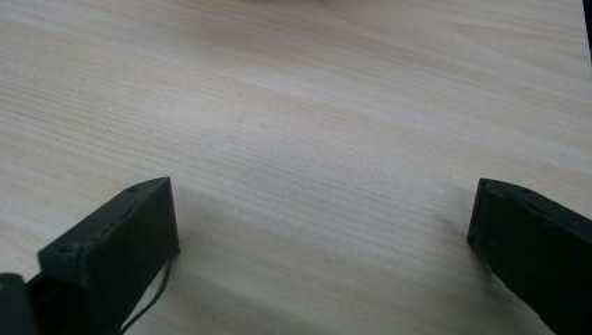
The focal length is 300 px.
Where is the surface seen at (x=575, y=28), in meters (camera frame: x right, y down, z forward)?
(0.137, -0.068, 0.147)

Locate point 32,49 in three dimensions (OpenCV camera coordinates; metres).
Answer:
(-0.120, -0.054, 0.138)

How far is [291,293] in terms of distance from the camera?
91 mm

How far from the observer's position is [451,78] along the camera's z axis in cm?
13.2

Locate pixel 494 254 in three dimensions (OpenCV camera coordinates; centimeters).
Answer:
(5.3, 2.3, 7.9)

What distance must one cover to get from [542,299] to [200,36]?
6.08 inches

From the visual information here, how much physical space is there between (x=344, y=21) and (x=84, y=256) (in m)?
0.14

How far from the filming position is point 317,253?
0.10 m

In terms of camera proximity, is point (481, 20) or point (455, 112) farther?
point (481, 20)

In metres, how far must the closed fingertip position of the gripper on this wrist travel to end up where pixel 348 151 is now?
0.02

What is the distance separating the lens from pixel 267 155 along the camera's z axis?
11.3 cm

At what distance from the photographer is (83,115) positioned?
0.12m

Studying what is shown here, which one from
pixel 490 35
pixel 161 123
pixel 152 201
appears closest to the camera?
pixel 152 201

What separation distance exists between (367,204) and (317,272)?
0.095 ft

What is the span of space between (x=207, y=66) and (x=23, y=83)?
3.06 inches

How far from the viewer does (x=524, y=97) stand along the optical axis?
126 millimetres

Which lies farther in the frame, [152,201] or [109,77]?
[109,77]

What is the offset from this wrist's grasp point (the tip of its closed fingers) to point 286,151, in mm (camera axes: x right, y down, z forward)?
(-12, -15, 2)

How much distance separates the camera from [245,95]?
0.13 m

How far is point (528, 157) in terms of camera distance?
11.4 centimetres

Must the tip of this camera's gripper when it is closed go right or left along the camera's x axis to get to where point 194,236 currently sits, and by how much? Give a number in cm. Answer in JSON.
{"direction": "left", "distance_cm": 4.2}

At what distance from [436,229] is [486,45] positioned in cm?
9.8

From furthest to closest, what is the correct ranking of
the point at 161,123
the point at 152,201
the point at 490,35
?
the point at 490,35 > the point at 161,123 > the point at 152,201

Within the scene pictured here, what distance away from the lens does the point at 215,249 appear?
0.10 m

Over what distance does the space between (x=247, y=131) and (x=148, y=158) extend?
0.124 feet

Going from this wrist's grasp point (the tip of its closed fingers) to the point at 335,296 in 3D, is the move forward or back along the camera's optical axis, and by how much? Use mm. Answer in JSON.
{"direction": "back", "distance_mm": 22}

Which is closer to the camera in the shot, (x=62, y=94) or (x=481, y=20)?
(x=62, y=94)
